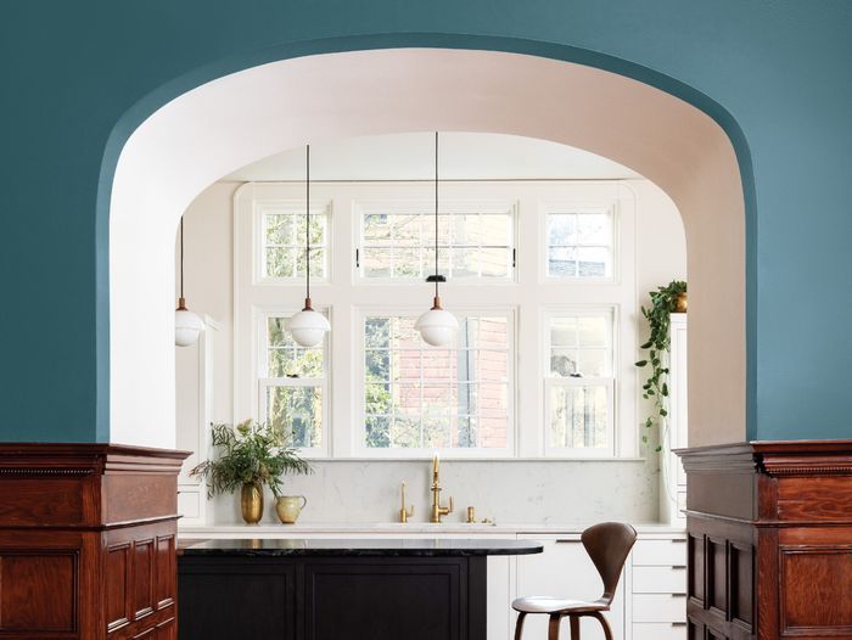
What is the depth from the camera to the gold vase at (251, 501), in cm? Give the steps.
Edges: (251, 482), (251, 524)
Actual size parallel to the image plane ~ 28.6 cm
Size in the image = 524 - 482 = 42 px
Focal length ~ 1190 px
Depth = focal length * actual size / size in the image = 1190 * 28.6 / 42 = 810.3 cm
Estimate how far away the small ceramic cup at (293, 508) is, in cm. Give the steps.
Edges: (275, 503), (307, 503)
Actual size parallel to the image plane ~ 21.3 cm
Size in the image = 307 - 275 = 32 px
Depth = focal length * actual size / size in the image = 1190 * 21.3 / 32 = 792.1 cm
